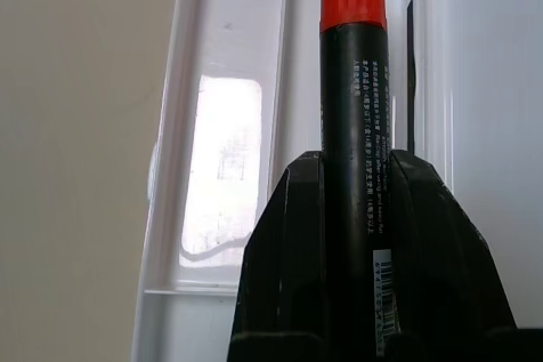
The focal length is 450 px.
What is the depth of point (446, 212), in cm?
9.2
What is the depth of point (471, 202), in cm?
13.6
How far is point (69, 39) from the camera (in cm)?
16.4
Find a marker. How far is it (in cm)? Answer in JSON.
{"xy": [355, 72], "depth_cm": 11.2}
